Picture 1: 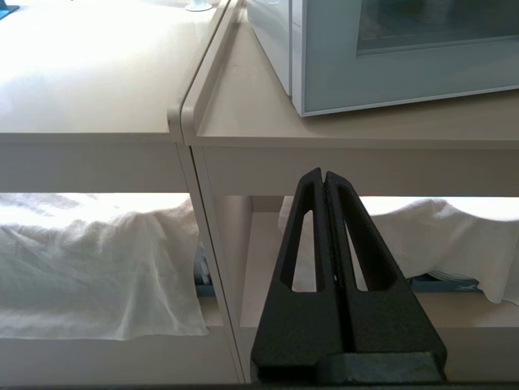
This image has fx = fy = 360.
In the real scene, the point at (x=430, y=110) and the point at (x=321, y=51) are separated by 17.6 centimetres, point to point.
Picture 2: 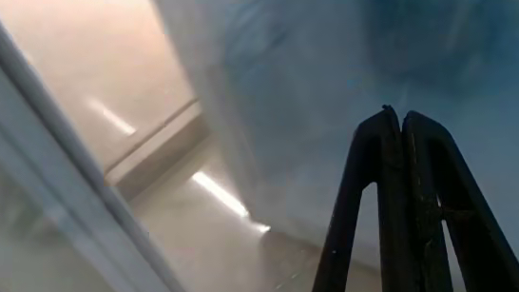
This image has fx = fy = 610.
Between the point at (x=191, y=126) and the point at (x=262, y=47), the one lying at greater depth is the point at (x=191, y=126).
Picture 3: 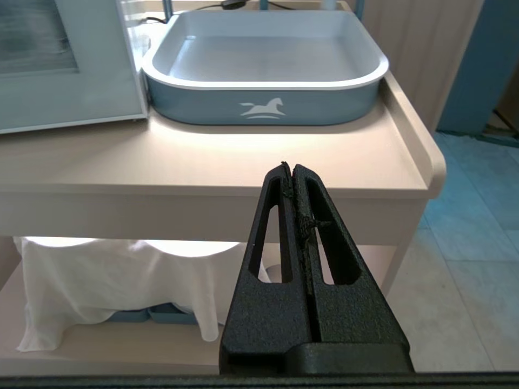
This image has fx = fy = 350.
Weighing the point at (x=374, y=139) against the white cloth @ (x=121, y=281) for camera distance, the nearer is the point at (x=374, y=139).
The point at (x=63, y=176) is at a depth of 39.0 centimetres.
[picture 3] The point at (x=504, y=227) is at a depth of 145.2 centimetres.
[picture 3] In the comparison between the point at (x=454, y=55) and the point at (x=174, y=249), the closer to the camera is the point at (x=174, y=249).
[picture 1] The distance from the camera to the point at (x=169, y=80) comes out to 53.7 centimetres.
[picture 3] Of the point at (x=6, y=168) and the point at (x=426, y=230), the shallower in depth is the point at (x=6, y=168).
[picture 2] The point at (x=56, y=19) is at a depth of 76.3 centimetres.
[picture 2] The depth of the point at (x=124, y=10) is 74.2 centimetres.
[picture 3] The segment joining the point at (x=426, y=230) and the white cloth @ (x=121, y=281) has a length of 122.1 centimetres.
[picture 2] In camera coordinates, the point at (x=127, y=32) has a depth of 71.2 centimetres.
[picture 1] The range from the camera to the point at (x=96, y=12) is 78.6 centimetres.
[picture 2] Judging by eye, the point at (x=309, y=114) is 44.1 centimetres from the camera.
